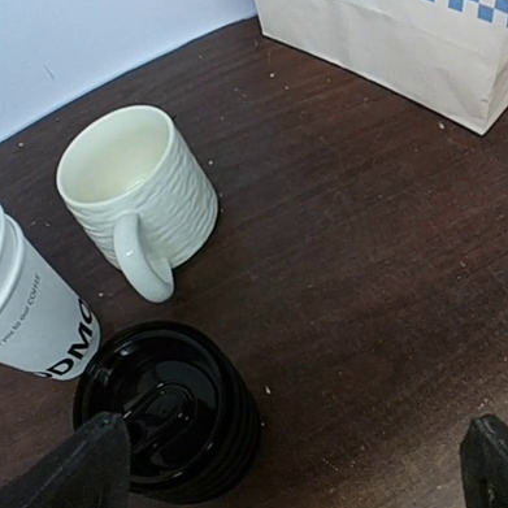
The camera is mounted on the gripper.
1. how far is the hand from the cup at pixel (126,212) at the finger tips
The cup at pixel (126,212) is 20.0 centimeters away.
